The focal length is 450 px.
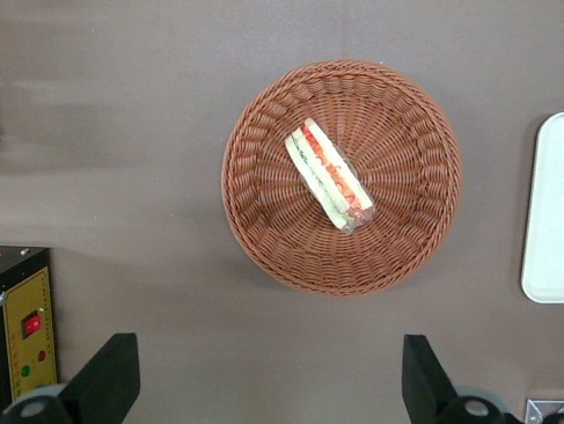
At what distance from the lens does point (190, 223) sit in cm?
62.2

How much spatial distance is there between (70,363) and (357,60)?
22.92 inches

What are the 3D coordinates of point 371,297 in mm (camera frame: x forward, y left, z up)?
(633, -127, -120)

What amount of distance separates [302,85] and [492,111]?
255mm

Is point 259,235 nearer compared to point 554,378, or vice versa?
point 259,235

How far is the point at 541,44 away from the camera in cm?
54.6

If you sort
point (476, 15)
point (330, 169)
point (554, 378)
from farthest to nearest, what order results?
point (554, 378), point (476, 15), point (330, 169)

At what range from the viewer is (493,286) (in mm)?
621

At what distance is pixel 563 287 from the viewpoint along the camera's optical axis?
0.614 meters

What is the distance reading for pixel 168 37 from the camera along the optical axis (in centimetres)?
56.9

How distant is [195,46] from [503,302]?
548 millimetres

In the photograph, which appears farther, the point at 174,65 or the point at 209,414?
the point at 209,414

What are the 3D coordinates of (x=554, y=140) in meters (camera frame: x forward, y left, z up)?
(0.569, -0.361, 0.094)

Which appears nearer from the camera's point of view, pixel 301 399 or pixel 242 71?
pixel 242 71

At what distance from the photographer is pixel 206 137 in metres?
0.595

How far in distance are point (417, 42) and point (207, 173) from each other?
1.051ft

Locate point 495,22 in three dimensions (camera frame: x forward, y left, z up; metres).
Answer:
(0.544, -0.270, 0.240)

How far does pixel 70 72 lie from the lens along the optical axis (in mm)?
585

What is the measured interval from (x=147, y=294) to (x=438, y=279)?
0.410m

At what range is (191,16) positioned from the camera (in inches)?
22.12

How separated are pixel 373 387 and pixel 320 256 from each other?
223 mm

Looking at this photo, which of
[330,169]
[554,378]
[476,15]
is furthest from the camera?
[554,378]

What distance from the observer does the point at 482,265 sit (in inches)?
24.23
